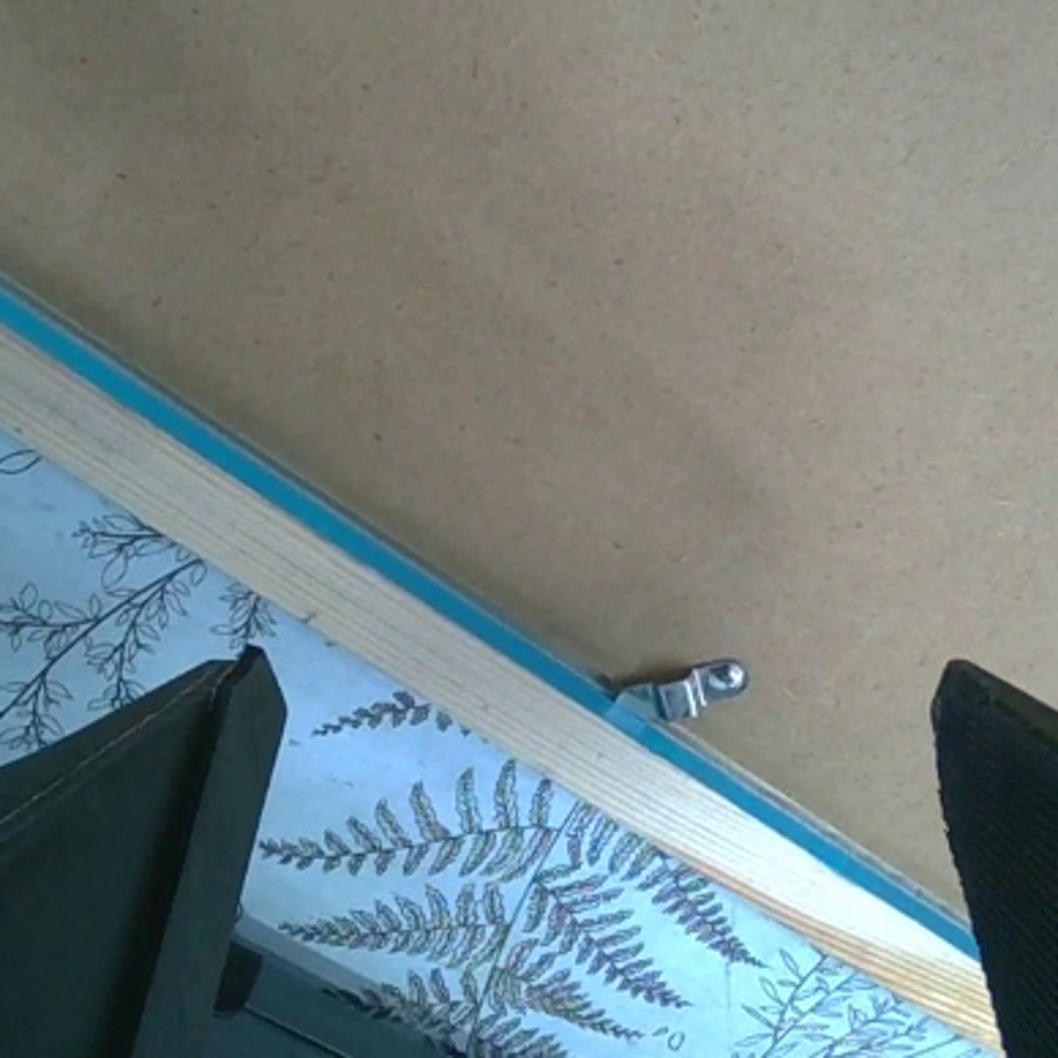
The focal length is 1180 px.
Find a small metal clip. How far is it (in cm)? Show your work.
Location: (674, 702)
Opposite edges: (635, 708), (748, 676)
Span in pixels = √((748 − 635)² + (708 − 676)²) = 117 px
Physical span ≈ 2.0 cm
Depth = focal length × physical span ÷ span in pixels = 1180 × 2.0 ÷ 117 = 20.2 cm
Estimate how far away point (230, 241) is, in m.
0.167
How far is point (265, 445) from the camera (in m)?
0.179
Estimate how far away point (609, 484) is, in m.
0.185
